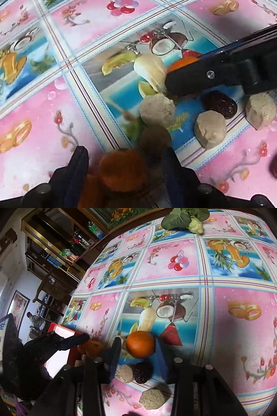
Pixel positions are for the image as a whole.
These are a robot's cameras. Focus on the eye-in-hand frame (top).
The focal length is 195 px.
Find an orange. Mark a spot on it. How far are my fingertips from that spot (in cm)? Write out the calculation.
Where the fingertips would meet: pixel (124, 151), depth ≈ 13.1 cm
Orange: pixel (123, 173), depth ≈ 11.1 cm
Ahead = object depth - fingertip depth = 11.1 - 13.1 = -2.0 cm
Right of the fingertips ≈ 0.0 cm
Down from the fingertips ≈ 0.9 cm
Distance = √(ahead² + right² + down²) = √((-2.0)² + 0.0² + 0.9²) = 2.2 cm
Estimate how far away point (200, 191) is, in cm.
7.5
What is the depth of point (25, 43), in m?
0.25
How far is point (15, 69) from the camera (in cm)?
22.5
